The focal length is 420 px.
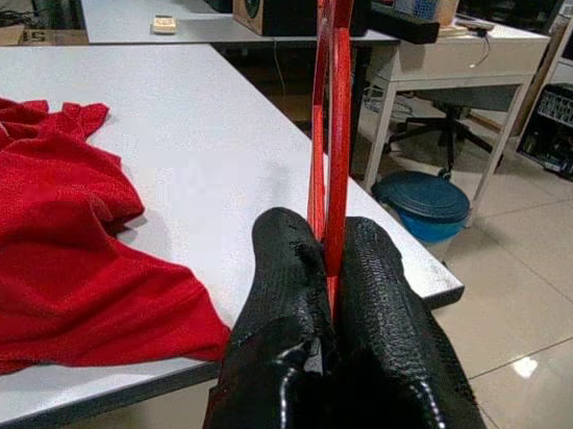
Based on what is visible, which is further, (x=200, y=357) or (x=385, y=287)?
(x=200, y=357)

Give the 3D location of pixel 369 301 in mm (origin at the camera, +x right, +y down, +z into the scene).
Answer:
(13, 14, 66)

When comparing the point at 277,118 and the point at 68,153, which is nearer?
the point at 68,153

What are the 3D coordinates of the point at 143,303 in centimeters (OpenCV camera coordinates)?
(-8.0, 4.9, 23.6)

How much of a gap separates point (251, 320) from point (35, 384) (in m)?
0.203

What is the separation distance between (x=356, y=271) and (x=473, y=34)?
1.221 m

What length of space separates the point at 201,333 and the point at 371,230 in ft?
0.582

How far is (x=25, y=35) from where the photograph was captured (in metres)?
1.346

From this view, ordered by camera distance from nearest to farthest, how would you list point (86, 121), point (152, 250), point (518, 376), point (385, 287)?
point (385, 287) → point (152, 250) → point (86, 121) → point (518, 376)

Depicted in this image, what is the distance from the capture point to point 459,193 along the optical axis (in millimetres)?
1185

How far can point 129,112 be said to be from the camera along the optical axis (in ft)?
1.735

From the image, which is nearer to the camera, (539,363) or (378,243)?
(378,243)

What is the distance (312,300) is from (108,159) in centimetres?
32.1

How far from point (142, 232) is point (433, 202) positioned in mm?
957

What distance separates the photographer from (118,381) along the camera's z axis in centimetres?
21.9

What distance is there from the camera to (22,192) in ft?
0.713

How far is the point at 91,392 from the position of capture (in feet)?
0.701

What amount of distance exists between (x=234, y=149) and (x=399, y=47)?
716 millimetres

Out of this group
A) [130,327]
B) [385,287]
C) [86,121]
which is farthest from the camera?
[86,121]

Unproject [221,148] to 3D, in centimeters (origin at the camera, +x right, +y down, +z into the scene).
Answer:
(-7.3, -7.4, 46.6)

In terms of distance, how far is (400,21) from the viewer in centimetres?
97.8

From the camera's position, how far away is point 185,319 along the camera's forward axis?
24.5 centimetres

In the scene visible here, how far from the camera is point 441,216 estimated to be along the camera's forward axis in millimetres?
1099
